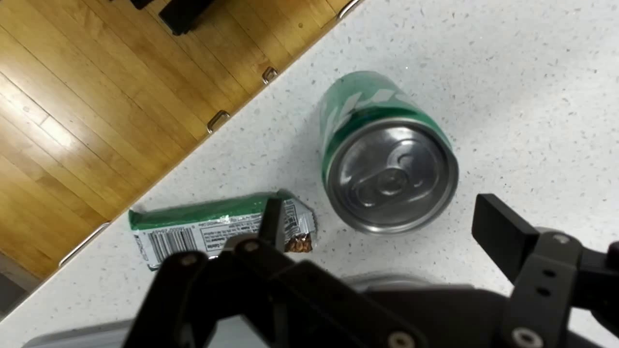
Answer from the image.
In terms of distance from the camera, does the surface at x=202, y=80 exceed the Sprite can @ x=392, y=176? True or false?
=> True
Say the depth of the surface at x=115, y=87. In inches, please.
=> 42.7
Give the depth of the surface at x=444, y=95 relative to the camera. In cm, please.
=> 23.6
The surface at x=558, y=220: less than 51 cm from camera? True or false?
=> True
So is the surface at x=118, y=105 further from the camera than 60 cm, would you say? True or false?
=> True
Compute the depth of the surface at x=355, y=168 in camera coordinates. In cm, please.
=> 14.3
